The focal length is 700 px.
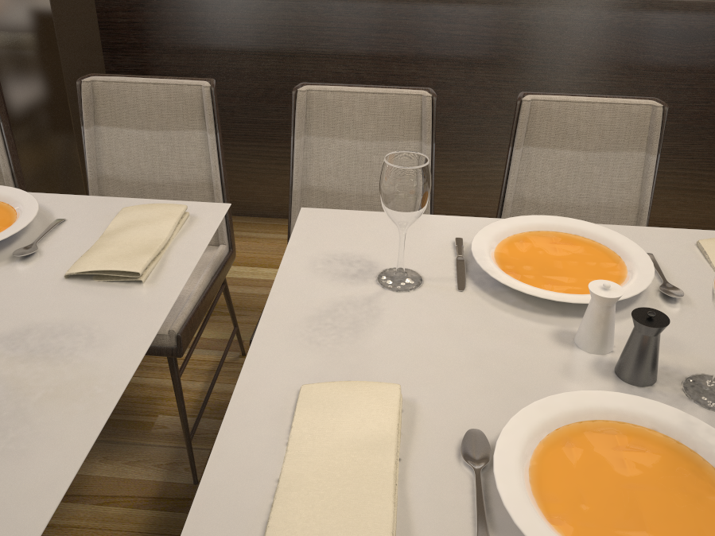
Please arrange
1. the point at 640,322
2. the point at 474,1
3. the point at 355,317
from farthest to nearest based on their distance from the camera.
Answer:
the point at 474,1, the point at 355,317, the point at 640,322

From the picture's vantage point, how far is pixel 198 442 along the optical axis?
195 centimetres

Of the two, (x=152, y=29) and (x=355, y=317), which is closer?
(x=355, y=317)

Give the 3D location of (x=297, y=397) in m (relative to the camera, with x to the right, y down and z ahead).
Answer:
(-0.08, 0.18, 0.98)

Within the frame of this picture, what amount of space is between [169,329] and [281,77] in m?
1.54

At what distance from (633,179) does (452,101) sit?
45.3 inches

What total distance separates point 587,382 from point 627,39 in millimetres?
2028

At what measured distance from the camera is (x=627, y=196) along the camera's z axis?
1816 millimetres

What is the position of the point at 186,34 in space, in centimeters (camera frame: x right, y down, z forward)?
(-68, -92, 277)

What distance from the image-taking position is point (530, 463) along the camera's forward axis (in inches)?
33.8

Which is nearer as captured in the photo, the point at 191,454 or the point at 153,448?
the point at 191,454

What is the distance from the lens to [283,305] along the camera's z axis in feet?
3.86

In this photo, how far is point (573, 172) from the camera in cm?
179

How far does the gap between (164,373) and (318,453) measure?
144cm

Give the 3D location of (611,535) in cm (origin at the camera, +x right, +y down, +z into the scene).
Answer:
(27, 29, 77)

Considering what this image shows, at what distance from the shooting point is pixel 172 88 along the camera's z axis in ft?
5.91

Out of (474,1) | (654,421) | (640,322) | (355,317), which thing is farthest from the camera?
(474,1)

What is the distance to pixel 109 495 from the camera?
1.79 meters

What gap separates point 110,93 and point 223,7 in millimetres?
1051

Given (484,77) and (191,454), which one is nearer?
(191,454)

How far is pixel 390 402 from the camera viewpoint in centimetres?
94

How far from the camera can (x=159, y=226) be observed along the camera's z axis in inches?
54.1

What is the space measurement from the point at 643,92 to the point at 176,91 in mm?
1840
